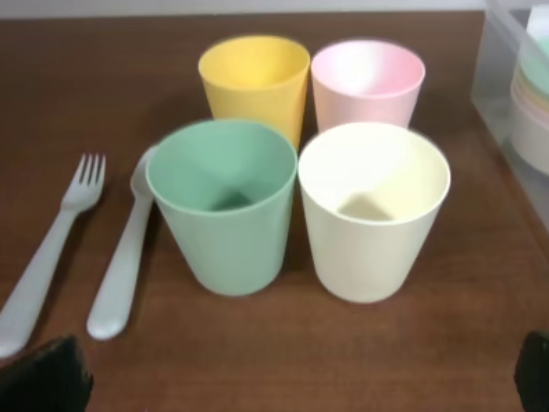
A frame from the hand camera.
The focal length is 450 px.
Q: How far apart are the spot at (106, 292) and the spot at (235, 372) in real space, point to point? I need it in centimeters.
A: 9.3cm
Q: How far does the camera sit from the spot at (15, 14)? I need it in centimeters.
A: 60.4cm
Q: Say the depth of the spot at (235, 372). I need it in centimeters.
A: 24.5cm
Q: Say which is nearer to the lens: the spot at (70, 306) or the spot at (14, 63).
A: the spot at (70, 306)
